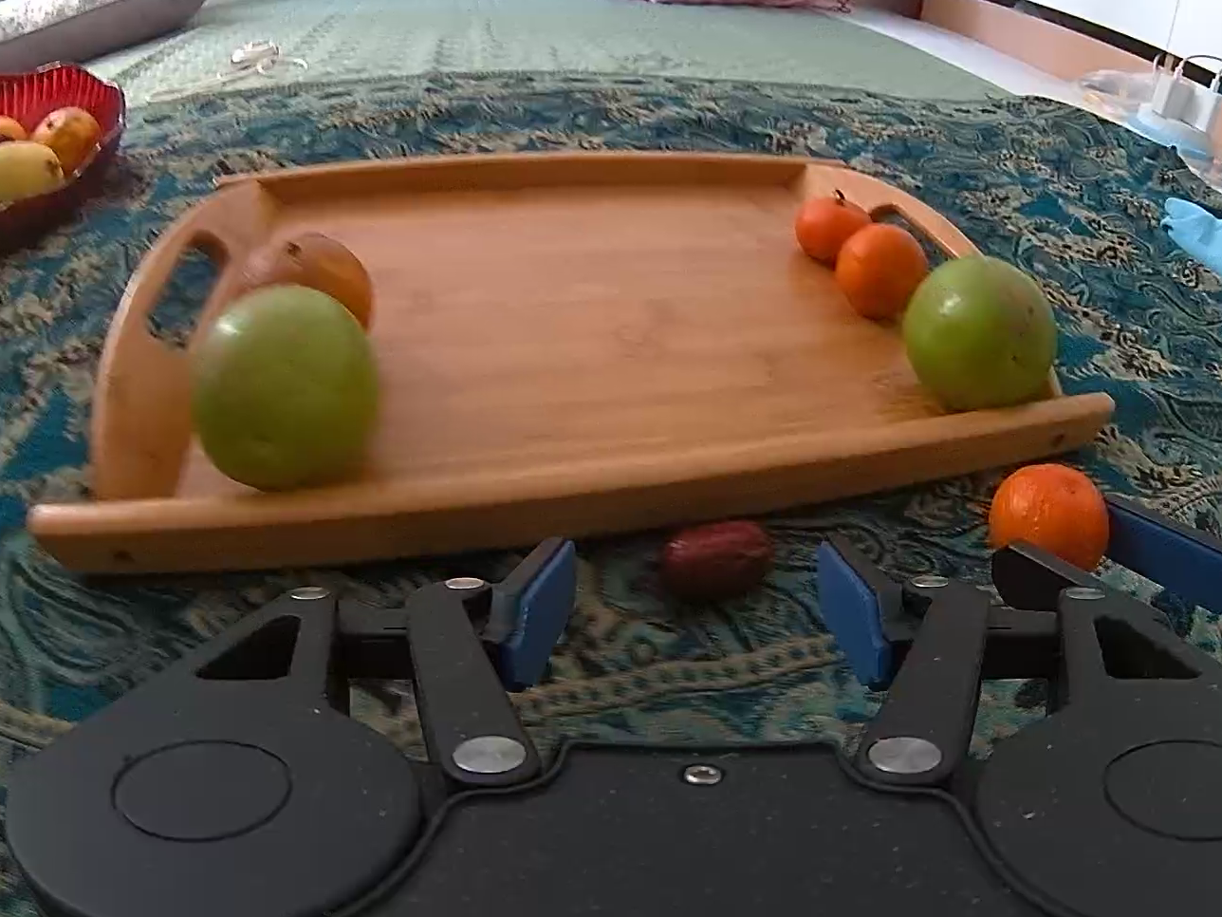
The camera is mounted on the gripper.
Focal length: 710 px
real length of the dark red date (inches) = 1.2
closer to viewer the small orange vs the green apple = small orange
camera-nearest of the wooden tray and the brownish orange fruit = brownish orange fruit
